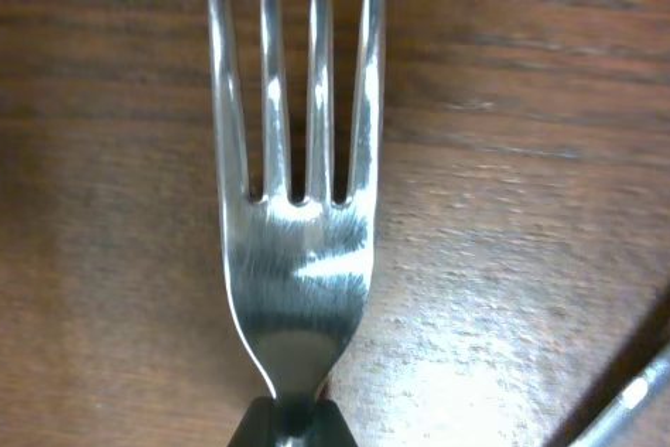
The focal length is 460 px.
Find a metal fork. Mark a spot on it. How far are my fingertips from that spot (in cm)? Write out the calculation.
Where the fingertips would meet: pixel (288, 421), depth ≈ 9.5 cm
Metal fork: pixel (296, 245), depth ≈ 7.9 cm
Forward = object depth - fingertip depth = 7.9 - 9.5 = -1.6 cm
Right of the fingertips ≈ 0.1 cm
Down from the fingertips ≈ -3.6 cm
Straight-line distance = √(forward² + right² + down²) = √((-1.6)² + 0.1² + (-3.6)²) = 3.9 cm
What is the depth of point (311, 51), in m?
0.071
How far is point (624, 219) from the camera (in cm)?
7.8
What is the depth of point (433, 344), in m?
0.091
